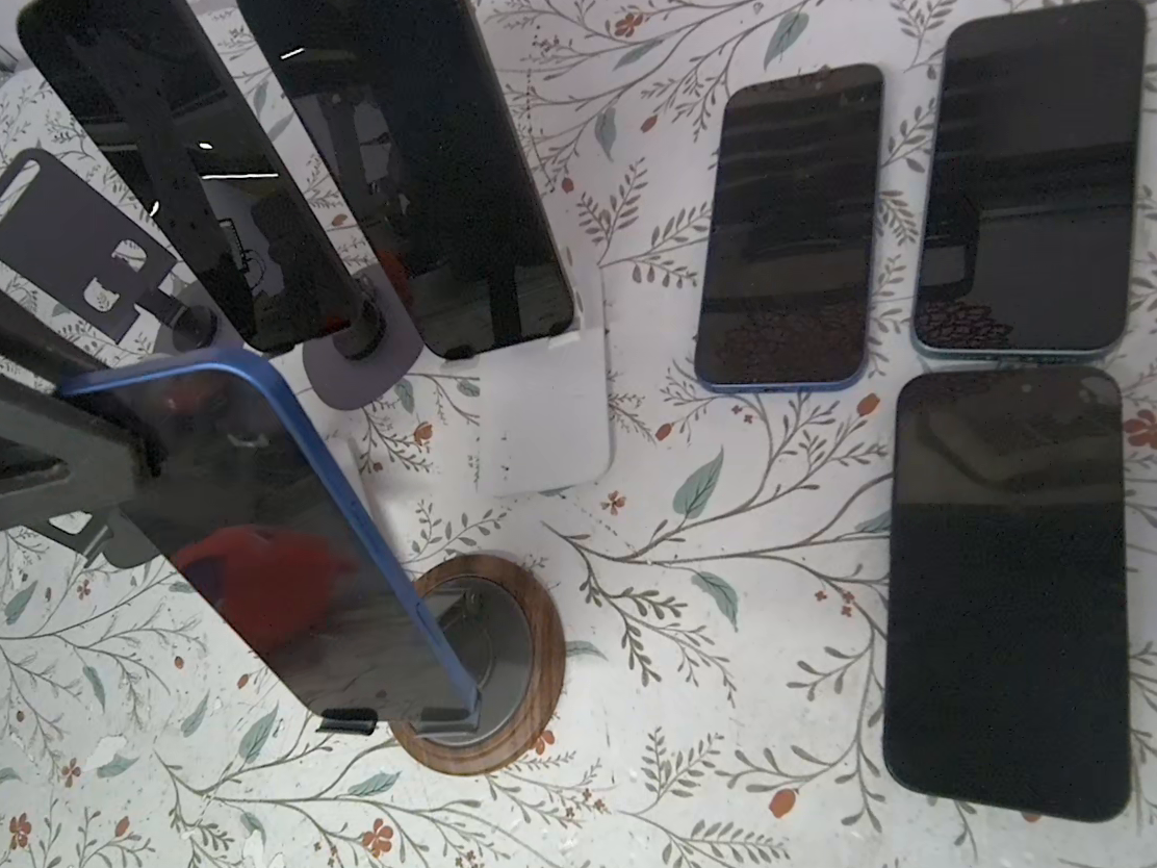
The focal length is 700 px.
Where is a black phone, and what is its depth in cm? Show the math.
Position in the image: (785, 299)
Edges: (778, 389), (799, 76)
Apparent span = √((799 - 778)² + (389 - 76)²) = 314 px
Actual span ≈ 14.7 cm
Depth = focal length · actual span / apparent span = 700 · 14.7 / 314 = 32.8 cm
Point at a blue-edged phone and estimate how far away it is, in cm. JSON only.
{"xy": [251, 511], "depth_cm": 18.9}
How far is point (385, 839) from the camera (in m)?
0.32
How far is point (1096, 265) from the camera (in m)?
0.26
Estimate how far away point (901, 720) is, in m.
0.25
